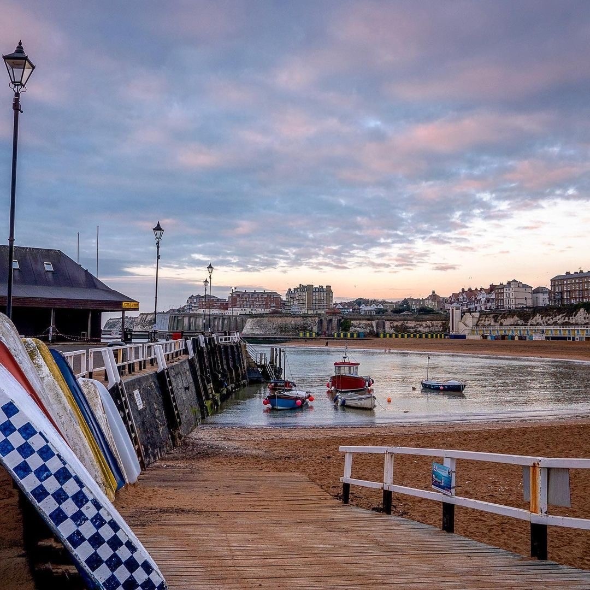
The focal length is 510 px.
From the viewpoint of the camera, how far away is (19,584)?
3660mm

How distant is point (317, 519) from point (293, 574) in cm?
229

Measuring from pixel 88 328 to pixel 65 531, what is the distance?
28190mm

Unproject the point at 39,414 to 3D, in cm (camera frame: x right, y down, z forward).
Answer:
(-178, 83, 354)

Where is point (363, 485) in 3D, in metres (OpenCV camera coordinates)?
(1.04, 2.92, 7.79)

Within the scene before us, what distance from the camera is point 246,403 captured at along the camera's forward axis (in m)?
32.1

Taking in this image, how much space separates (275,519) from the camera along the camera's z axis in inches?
261

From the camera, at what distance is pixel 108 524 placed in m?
3.38

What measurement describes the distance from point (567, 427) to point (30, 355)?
20.7m

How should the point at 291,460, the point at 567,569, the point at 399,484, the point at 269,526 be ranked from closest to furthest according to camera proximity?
the point at 567,569 → the point at 269,526 → the point at 399,484 → the point at 291,460

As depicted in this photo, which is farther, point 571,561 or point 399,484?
point 399,484

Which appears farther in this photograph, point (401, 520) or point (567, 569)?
point (401, 520)

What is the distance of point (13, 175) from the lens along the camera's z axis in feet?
35.6

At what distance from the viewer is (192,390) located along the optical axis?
2462 cm

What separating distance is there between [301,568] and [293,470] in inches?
315

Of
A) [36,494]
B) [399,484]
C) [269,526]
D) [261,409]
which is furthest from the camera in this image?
[261,409]

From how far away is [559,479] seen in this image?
4.80 metres

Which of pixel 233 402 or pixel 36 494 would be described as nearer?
pixel 36 494

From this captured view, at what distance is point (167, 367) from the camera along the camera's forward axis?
18.9 m

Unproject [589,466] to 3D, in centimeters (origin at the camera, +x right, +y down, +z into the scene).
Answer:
(262, 153, 454)

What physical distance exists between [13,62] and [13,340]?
7978 mm

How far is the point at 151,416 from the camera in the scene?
14523 mm

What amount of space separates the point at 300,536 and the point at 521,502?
6096 mm
